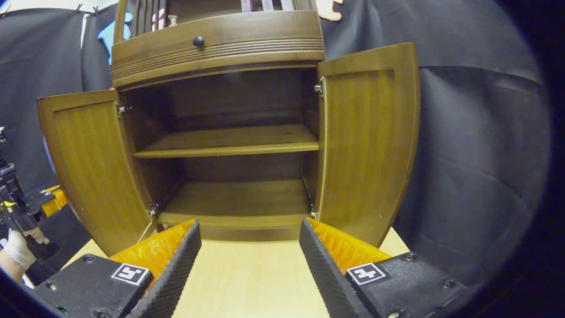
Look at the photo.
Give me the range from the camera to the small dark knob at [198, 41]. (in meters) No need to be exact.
about 0.37 m
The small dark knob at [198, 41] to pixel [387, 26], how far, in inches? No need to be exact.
about 44 in
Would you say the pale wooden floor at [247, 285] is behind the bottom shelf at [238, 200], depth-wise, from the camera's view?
no
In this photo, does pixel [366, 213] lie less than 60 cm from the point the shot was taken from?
yes
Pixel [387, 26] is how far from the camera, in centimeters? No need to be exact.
about 83 cm
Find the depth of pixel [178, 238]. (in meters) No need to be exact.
about 0.11 m
